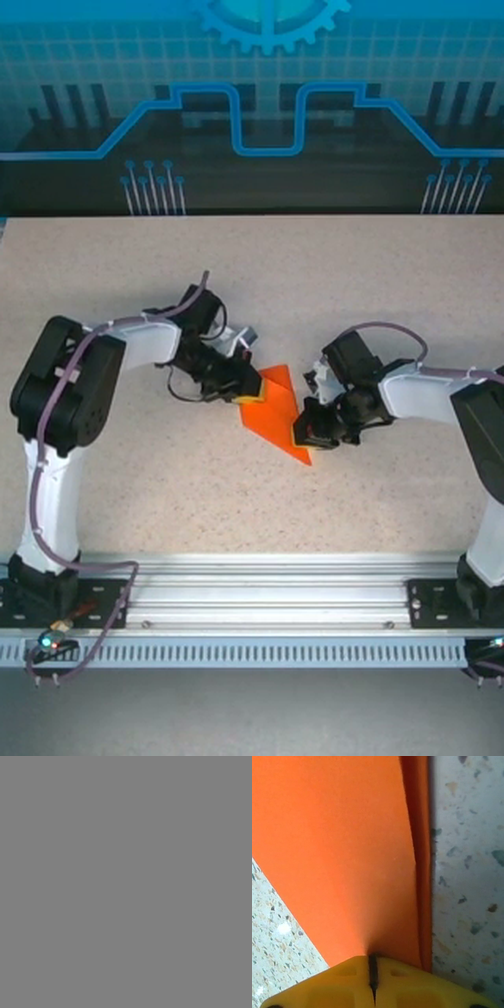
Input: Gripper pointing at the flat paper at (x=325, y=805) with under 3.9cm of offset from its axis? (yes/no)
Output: no
